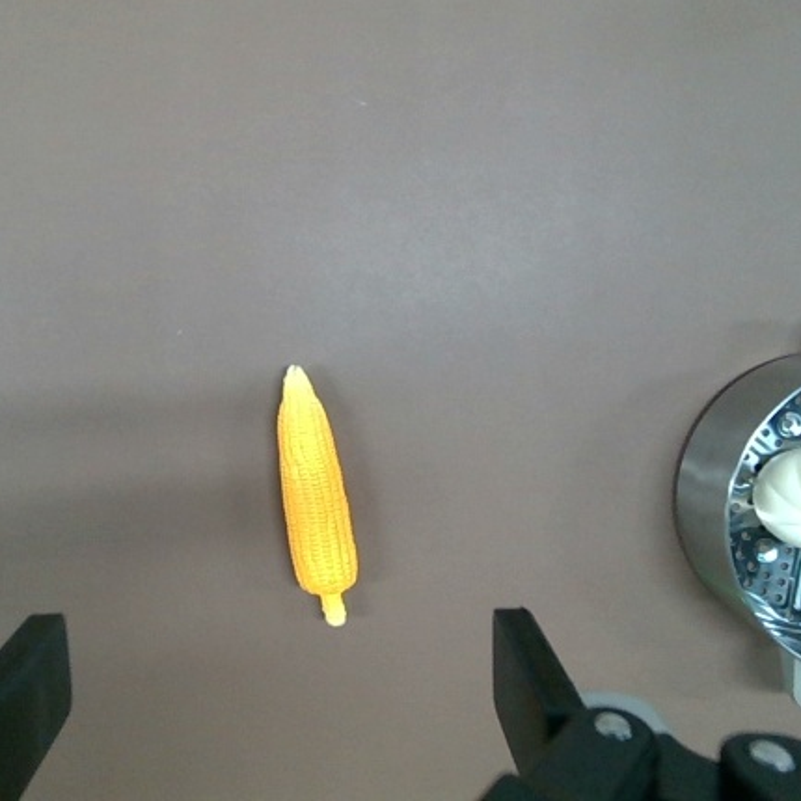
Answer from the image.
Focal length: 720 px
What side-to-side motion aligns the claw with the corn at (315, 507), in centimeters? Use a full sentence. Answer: Measured sideways from the fingers, the position of the corn at (315, 507) is 0.3cm to the right.
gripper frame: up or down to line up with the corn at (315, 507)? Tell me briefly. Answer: Move the gripper down.
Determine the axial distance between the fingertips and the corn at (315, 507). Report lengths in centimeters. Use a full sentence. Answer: Only counting the approach direction, the corn at (315, 507) is forward of the fingertip plane by 38.0cm.
